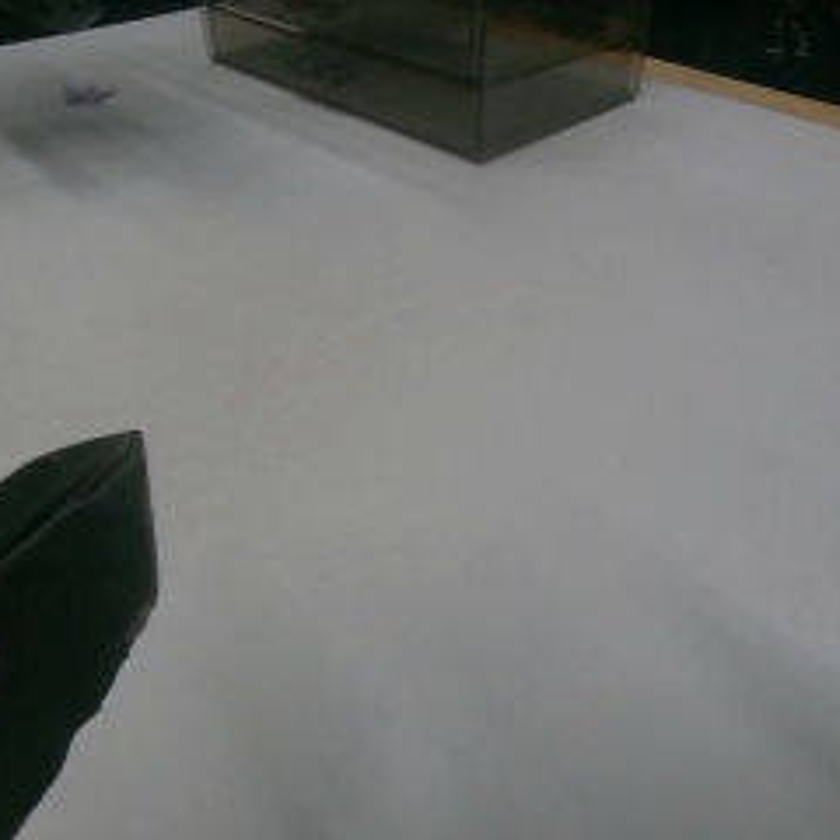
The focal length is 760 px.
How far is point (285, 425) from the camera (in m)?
0.217
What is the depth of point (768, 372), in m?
0.235
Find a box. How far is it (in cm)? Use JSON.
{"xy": [477, 75], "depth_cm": 32.9}
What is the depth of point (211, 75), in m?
0.446
